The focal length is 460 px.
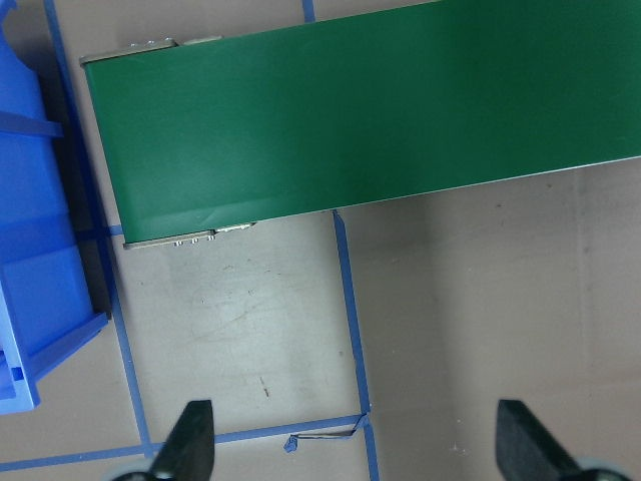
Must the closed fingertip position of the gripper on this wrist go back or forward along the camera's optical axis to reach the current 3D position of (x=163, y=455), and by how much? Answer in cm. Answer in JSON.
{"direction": "back", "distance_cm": 4.7}

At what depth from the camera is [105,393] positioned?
0.490 meters

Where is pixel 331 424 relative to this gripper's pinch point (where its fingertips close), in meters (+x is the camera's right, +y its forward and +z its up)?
(-0.004, 0.338, -0.138)

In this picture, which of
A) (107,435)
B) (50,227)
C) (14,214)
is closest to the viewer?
(14,214)

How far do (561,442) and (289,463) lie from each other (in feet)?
0.971

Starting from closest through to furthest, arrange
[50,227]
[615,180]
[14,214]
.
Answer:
[14,214] → [50,227] → [615,180]

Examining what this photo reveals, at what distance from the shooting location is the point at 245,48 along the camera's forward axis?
0.375m

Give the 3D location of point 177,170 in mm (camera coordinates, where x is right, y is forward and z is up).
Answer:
(-122, 389, 60)

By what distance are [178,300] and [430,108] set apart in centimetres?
30.5

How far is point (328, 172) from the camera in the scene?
38.9 cm

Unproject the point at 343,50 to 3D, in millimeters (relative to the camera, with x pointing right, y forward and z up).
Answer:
(16, 375, 155)

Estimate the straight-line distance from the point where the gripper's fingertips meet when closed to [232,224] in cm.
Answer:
26.1

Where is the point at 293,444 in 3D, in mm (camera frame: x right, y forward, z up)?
(-31, 500, -218)

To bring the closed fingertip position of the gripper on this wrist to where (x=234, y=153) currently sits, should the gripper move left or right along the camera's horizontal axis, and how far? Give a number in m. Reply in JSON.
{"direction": "left", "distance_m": 0.086}

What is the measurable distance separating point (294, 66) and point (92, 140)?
0.720 feet

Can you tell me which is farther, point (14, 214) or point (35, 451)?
point (35, 451)

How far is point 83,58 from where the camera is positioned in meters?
0.374

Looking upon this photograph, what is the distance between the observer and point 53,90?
1.459ft

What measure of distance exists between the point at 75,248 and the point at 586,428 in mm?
566

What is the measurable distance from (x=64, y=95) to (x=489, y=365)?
19.85 inches

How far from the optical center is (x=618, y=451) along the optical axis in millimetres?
505

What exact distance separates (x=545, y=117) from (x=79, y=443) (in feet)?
1.838

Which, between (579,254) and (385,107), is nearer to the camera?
(385,107)

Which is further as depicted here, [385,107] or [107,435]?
[107,435]

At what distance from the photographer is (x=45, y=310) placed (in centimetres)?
39.3

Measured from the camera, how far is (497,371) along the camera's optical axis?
1.608 ft

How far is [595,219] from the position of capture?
466 mm
